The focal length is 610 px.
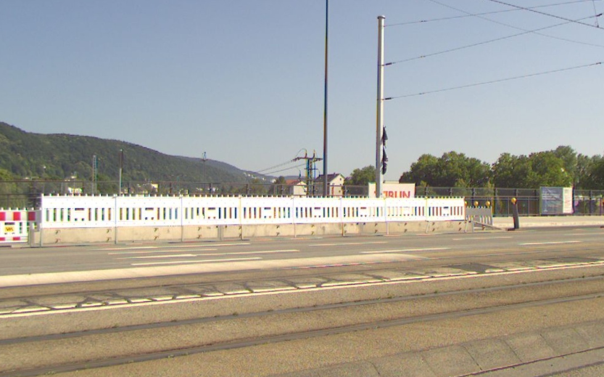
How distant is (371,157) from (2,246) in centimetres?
1755

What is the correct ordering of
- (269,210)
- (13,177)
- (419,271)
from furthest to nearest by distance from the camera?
(13,177) > (269,210) > (419,271)

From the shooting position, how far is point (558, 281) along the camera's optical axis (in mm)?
8581

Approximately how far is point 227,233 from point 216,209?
86 centimetres

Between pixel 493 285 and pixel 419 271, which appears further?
pixel 419 271

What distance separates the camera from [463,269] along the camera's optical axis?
9.72 meters

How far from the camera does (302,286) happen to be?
795 centimetres

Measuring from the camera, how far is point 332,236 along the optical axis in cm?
2002

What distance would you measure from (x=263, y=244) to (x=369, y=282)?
8687 mm

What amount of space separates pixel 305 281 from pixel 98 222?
11901mm

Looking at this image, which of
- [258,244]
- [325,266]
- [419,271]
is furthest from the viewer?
[258,244]

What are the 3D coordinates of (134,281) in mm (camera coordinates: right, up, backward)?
(-2299, -1229, -8288)

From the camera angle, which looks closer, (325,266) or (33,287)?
(33,287)

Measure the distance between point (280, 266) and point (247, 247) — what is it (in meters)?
5.66

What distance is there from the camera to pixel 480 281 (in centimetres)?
859

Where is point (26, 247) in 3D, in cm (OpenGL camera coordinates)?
(-712, -148, -1546)

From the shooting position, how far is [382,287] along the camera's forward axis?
7.84m

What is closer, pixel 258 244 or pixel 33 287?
pixel 33 287

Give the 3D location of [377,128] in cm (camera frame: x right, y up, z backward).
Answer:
(354, 276, -2896)

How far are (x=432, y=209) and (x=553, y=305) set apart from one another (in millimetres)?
19322

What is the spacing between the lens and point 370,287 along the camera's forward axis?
784 centimetres

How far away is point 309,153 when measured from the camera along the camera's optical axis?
54.7 m

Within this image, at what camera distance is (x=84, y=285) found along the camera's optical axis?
7905 millimetres
